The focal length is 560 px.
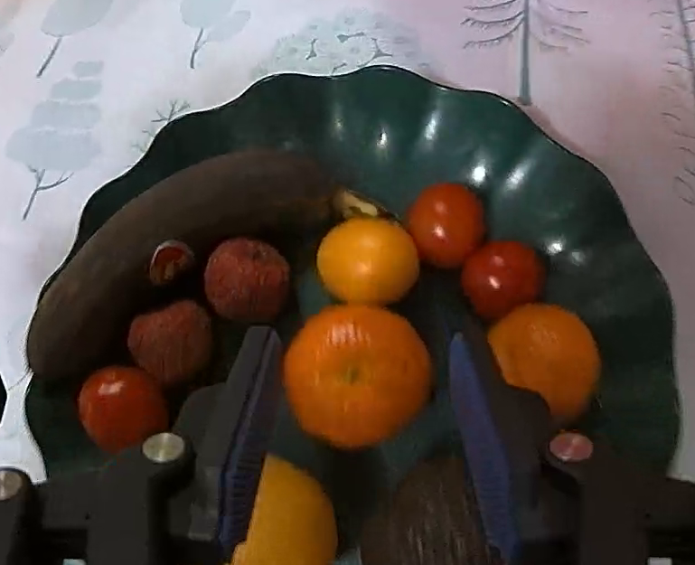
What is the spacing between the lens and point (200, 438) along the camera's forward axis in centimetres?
9.1

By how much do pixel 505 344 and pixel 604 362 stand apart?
40 millimetres

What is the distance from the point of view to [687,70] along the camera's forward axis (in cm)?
20.9

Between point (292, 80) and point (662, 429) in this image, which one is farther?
point (292, 80)

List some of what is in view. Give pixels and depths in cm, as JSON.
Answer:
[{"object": "avocado", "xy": [444, 562], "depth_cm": 13.1}, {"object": "small yellow-orange fruit", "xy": [367, 261], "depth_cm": 17.9}, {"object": "blackened banana", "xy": [182, 237], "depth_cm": 19.2}, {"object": "bigger mandarin", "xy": [358, 377], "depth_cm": 16.1}, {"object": "dark green bowl", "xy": [543, 137], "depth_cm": 18.9}]

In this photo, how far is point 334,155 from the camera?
214 mm

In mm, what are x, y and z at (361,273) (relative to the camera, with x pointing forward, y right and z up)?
(180, 4, 3)

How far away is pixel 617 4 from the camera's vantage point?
225 mm

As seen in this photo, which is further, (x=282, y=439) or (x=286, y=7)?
(x=286, y=7)

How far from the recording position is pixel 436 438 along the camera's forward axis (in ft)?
0.613

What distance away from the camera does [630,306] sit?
170 millimetres

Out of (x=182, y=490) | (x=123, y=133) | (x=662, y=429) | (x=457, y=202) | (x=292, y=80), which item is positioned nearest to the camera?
(x=182, y=490)

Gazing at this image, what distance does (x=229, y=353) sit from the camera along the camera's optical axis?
0.683 feet

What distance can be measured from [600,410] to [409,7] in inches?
7.97

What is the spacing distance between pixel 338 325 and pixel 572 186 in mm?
96

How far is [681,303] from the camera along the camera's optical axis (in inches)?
7.35

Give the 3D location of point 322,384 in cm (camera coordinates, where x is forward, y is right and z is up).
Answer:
(16.5, -0.8, -3.1)

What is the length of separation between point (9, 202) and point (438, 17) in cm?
24.8
